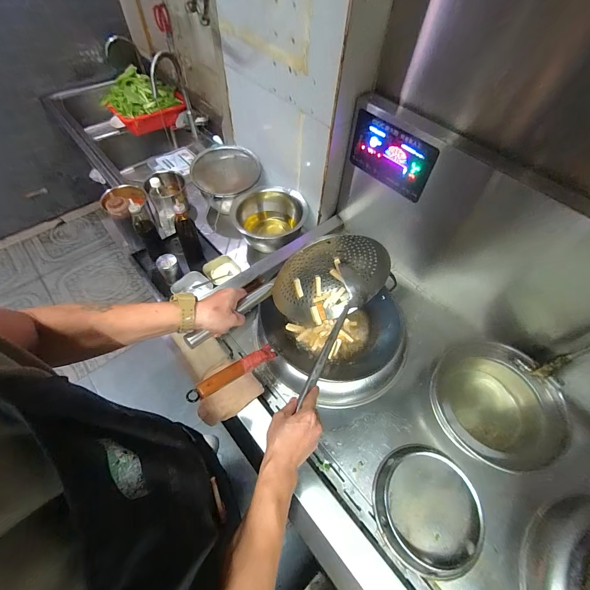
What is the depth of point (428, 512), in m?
0.65
